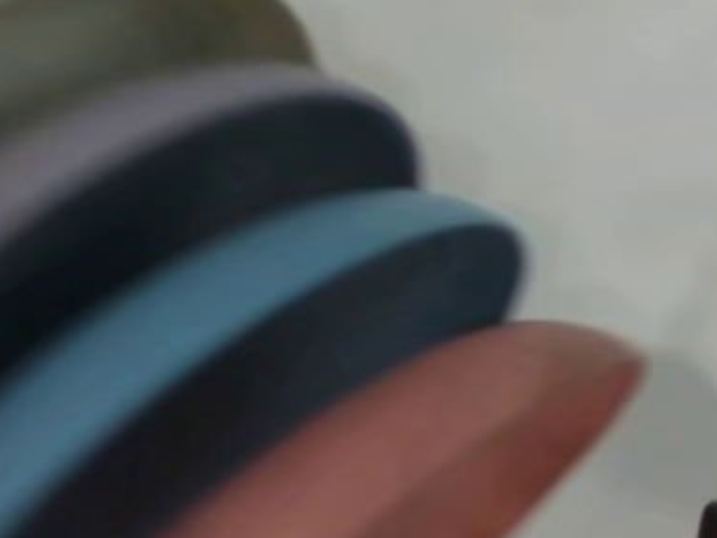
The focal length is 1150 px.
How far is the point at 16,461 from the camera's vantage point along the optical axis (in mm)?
167

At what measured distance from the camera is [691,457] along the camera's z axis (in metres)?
0.393

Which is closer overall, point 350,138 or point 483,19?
point 350,138

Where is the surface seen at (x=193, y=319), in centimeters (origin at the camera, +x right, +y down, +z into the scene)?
(-2.6, 0.8, 17.8)

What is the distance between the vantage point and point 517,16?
1.480 feet

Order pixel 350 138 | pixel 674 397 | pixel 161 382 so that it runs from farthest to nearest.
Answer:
pixel 674 397 > pixel 350 138 > pixel 161 382

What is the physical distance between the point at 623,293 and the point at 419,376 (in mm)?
237

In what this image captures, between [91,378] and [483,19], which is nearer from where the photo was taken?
[91,378]

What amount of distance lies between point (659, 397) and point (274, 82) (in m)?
0.230

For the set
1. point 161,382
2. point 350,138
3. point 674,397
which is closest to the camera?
point 161,382

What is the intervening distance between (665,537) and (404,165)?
7.16 inches

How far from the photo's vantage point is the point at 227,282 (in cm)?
18.3

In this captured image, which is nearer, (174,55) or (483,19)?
(174,55)

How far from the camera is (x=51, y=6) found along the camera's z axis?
226 mm

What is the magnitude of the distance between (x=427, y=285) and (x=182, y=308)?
55 millimetres

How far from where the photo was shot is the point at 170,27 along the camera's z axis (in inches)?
10.05

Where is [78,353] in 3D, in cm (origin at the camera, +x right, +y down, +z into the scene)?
(-4.3, 1.3, 17.8)

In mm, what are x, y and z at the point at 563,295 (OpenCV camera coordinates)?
(73, 9, 410)

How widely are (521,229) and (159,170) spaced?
23.5cm

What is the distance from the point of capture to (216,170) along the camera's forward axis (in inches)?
8.39

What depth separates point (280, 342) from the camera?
0.189 metres

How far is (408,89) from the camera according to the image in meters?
0.434

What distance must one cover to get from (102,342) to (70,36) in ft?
0.268
